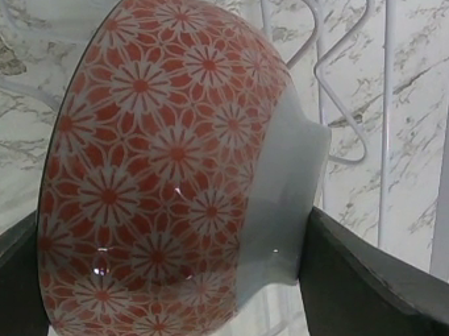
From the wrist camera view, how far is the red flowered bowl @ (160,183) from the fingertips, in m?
0.039 m

